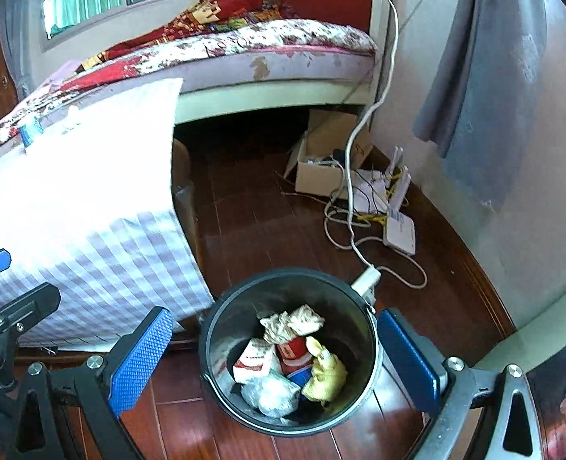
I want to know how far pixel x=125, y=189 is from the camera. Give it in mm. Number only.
188
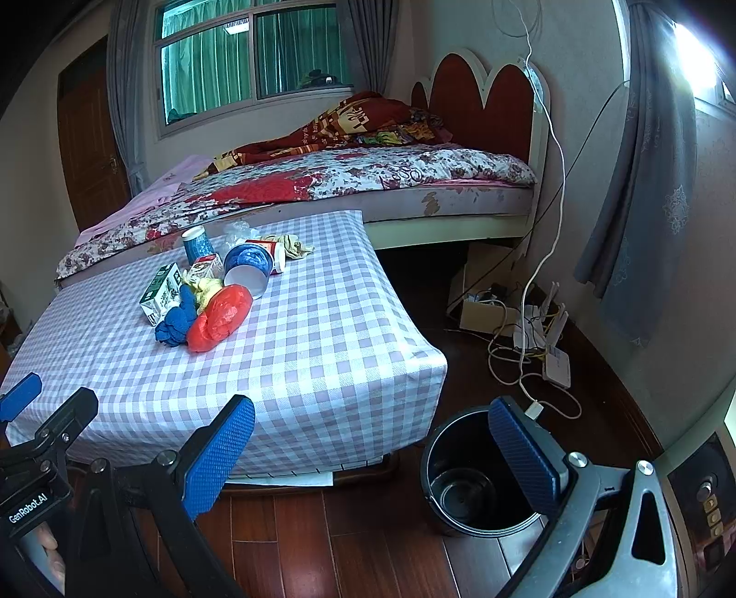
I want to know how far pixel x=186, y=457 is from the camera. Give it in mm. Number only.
67
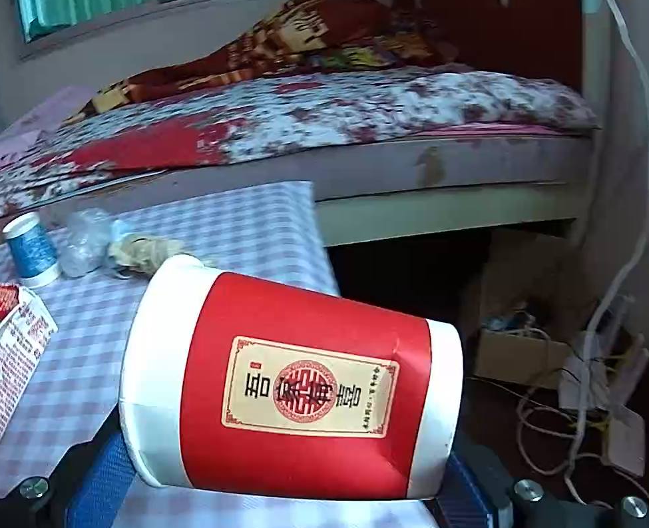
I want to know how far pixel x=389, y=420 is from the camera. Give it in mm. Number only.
87
